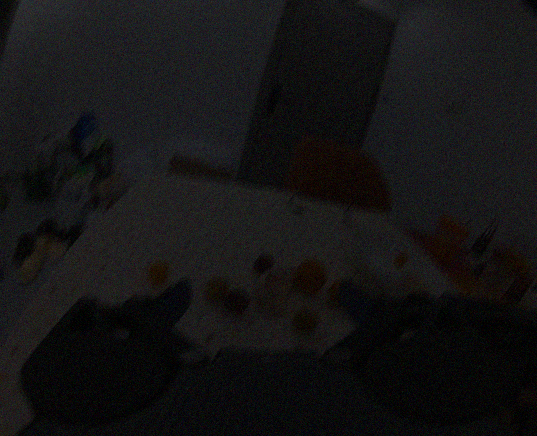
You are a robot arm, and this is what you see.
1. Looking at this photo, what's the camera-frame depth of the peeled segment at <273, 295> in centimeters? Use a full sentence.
From where the picture was taken, the peeled segment at <273, 295> is about 27.9 cm away.
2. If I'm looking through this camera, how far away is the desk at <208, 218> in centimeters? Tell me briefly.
The depth of the desk at <208, 218> is 42.9 cm.
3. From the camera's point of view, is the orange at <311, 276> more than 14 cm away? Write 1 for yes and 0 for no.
1
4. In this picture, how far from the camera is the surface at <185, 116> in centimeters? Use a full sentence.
From where the picture was taken, the surface at <185, 116> is about 159.3 cm away.
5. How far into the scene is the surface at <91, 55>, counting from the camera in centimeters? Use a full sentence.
From the viewpoint of this photo, the surface at <91, 55> is 119.9 cm away.
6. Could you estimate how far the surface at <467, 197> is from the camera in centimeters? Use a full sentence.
The camera sees the surface at <467, 197> at a depth of 87.5 cm.
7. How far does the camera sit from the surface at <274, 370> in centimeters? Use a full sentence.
The camera sees the surface at <274, 370> at a depth of 5.4 cm.
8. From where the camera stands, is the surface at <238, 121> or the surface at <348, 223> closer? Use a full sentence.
In the depth comparison of the surface at <238, 121> and the surface at <348, 223>, the closer one is the surface at <348, 223>.
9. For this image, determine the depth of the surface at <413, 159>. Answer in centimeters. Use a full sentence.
The surface at <413, 159> appears at a camera distance of 126.8 cm.
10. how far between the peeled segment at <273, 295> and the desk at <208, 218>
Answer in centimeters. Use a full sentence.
The desk at <208, 218> lies at a distance from the peeled segment at <273, 295> of about 20.8 cm.
